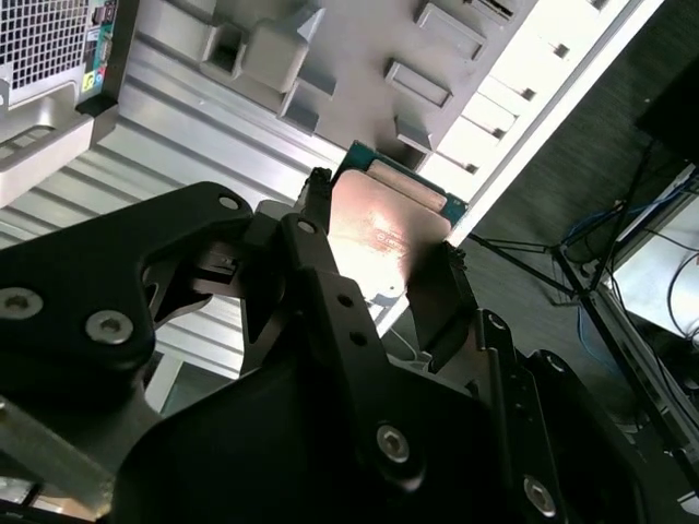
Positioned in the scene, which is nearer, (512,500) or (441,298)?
(512,500)

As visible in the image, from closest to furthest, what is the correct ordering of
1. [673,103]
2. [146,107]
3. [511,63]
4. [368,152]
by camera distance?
1. [368,152]
2. [511,63]
3. [146,107]
4. [673,103]

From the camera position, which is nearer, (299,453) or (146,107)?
(299,453)

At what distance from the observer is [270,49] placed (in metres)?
0.226

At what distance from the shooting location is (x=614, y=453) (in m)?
0.086

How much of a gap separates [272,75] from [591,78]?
0.925ft

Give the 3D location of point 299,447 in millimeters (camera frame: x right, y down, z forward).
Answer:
(-7, 27, 62)

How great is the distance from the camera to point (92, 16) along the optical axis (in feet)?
0.997

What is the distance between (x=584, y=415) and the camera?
95mm

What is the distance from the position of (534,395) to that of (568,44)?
0.356 metres

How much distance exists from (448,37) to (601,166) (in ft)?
3.788

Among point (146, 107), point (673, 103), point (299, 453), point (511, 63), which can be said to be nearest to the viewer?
point (299, 453)

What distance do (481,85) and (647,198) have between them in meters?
1.217

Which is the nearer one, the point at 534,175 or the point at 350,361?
the point at 350,361

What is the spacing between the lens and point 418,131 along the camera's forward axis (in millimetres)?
383

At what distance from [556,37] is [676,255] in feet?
4.102

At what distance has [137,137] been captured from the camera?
0.410m

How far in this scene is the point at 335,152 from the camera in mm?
411

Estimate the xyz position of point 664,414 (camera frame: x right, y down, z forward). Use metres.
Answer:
(0.627, 0.306, 0.847)

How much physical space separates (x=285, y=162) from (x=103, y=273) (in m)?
0.363

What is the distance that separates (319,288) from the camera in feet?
0.278

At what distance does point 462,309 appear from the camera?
126 millimetres

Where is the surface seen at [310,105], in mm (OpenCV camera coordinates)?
(-32, -135, 378)
